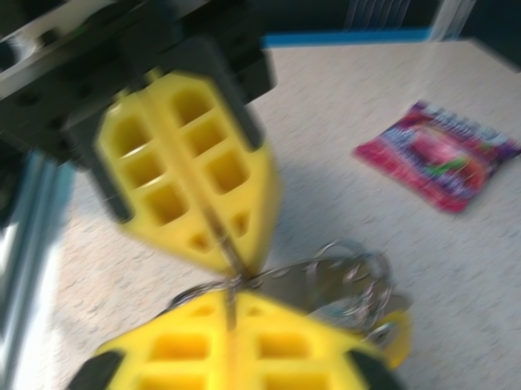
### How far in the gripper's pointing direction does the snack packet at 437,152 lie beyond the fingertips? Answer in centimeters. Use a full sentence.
Ignoring sideways offset, the snack packet at 437,152 is ahead of the fingertips along the gripper's pointing direction by 30.3 cm.

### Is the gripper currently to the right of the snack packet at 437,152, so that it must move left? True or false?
false

